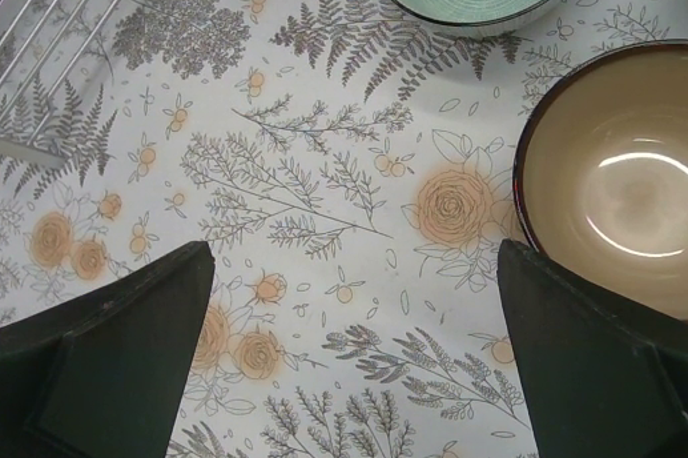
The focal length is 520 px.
Of right or left, which half of the picture contains the part of the tan dark-rimmed bowl seen at <648, 173>?
[A] right
[B] left
Answer: A
Drag the tan dark-rimmed bowl seen at <648, 173> horizontally toward the nearest side edge of the frame. Which of its sides is at the back, right or left?
[A] right
[B] left
Answer: B
